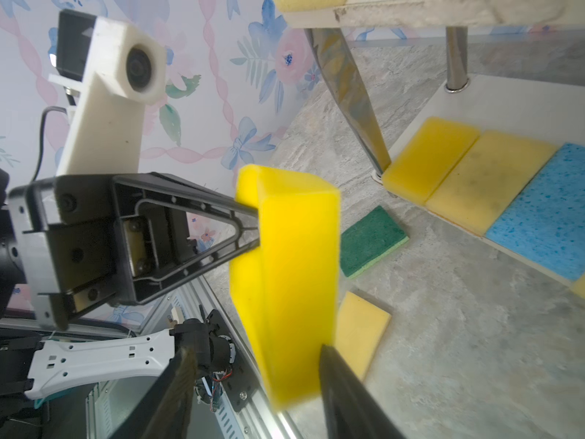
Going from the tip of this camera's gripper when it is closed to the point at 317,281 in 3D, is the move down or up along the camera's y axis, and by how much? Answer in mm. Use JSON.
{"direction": "up", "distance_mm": 28}

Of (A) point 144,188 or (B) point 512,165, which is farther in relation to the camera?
(B) point 512,165

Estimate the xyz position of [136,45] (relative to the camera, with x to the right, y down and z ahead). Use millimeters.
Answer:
(-84, -88, 121)

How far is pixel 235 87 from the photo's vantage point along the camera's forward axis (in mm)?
601

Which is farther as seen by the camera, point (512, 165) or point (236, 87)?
point (236, 87)

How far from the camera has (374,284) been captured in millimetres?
437

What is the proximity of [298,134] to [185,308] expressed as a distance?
1.779 ft

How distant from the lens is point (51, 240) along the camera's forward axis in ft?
0.31

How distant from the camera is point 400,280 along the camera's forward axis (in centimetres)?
42.0

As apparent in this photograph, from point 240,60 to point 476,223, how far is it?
0.56 metres

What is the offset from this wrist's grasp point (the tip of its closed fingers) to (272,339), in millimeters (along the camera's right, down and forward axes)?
(7, -7, 1)

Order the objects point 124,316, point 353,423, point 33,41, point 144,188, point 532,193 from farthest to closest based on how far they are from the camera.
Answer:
point 124,316
point 33,41
point 532,193
point 144,188
point 353,423

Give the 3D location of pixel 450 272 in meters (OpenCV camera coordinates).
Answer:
(0.223, 0.072, 0.393)

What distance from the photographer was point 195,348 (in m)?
0.41

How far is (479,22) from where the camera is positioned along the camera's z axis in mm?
130

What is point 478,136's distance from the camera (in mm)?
356

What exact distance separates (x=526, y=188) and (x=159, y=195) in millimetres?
381

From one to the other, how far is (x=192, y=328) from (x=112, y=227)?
0.38m

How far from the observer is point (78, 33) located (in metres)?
0.11

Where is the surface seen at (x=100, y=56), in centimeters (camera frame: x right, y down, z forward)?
(-9.5, -7.5, 10.8)

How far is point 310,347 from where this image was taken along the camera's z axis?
10.0 cm

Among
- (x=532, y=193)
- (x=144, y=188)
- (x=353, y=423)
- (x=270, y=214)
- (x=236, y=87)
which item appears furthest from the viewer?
(x=236, y=87)

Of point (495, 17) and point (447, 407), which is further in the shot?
point (447, 407)

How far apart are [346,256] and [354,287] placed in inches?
2.02

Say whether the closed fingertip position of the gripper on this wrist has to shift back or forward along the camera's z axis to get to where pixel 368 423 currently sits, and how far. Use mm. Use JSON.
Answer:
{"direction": "back", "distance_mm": 31}

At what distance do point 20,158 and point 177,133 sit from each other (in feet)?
0.95

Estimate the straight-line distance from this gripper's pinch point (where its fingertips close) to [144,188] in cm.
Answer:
8.9
